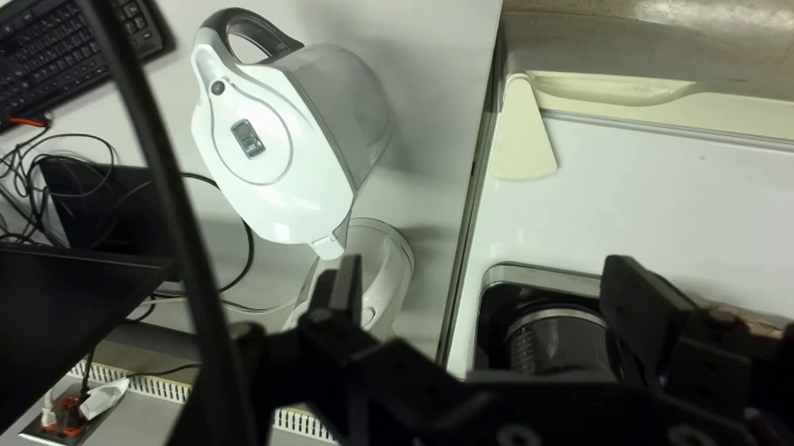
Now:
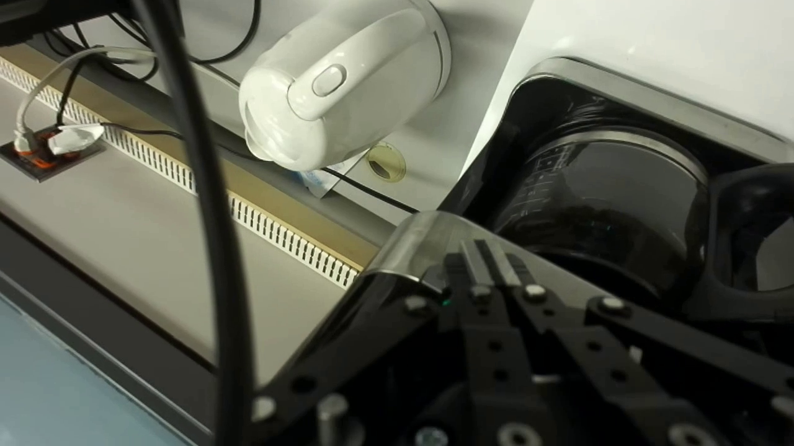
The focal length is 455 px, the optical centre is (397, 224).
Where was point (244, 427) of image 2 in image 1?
on the gripper
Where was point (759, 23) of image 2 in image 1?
[598, 231]
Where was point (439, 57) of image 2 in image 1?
[407, 260]
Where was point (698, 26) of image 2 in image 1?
[569, 237]
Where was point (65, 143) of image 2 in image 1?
[97, 405]
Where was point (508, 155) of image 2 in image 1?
[489, 331]
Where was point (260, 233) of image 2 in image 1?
[293, 429]
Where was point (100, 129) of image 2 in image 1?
[126, 381]
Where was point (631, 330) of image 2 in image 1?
on the gripper
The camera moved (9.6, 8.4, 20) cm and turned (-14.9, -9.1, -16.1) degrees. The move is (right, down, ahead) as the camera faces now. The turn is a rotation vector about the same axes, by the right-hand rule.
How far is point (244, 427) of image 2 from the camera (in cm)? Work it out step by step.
Match in image 1: it moves with the camera, so can't triangulate
Depth by eye ~ 7.8 cm
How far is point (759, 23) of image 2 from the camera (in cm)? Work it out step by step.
Match in image 1: (598, 231)
Lens distortion: small
Corrected for the turn = (598, 231) rotated by (14.9, 9.1, 16.1) degrees = (701, 180)
Parallax in y = 180 - 23 = 157 px
Pixels from centre = 180 - 224 = -44 px
Depth = (focal length * move down - pixels from centre * move ahead) / parallax = (455 * 8.4 - (-44) * 20) / 157 = (3822 - (-880)) / 157 = 4702 / 157 = 29.9 cm
